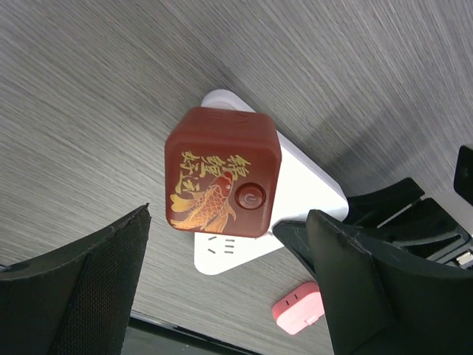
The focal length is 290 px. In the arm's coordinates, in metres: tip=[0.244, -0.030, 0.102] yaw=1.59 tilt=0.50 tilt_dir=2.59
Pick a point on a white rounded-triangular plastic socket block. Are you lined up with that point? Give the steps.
White rounded-triangular plastic socket block: at (306, 188)
Spot straight below the gripper: (230, 214)
Gap right in the picture ≈ 0.069 m
Gap up in the picture ≈ -0.016 m (measured in the arm's xy plane; from this camera angle, the point appears above the landing spot)
Picture right, in the arm's axes = (cos(yaw), sin(yaw)) = (cos(1.59), sin(1.59)) = (-0.019, 1.000)
Picture up, in the arm's axes = (-sin(yaw), cos(yaw)) = (-1.000, -0.019)
Move = gap right * picture right + gap up * picture up = 0.069 * (-0.019, 1.000) + (-0.016) * (-1.000, -0.019) = (0.015, 0.069) m
Goal = tip + move = (0.244, -0.030) + (0.015, 0.069) = (0.259, 0.039) m
Distance to move = sqrt(0.015^2 + 0.069^2) = 0.071 m
Lined up (within 0.02 m)? 0.071 >= 0.02, so no
